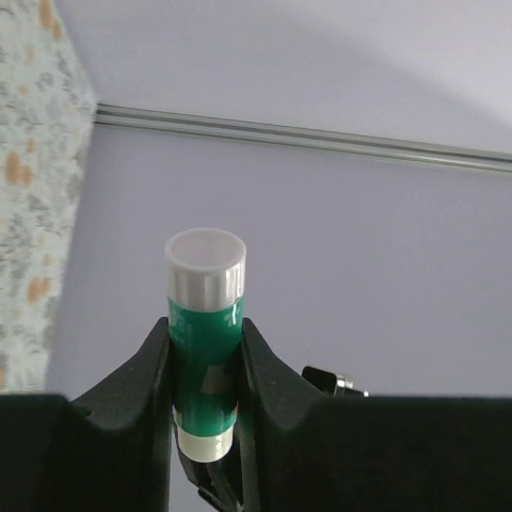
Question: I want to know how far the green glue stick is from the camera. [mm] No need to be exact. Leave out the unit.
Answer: 106

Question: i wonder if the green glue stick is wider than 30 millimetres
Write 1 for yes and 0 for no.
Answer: 0

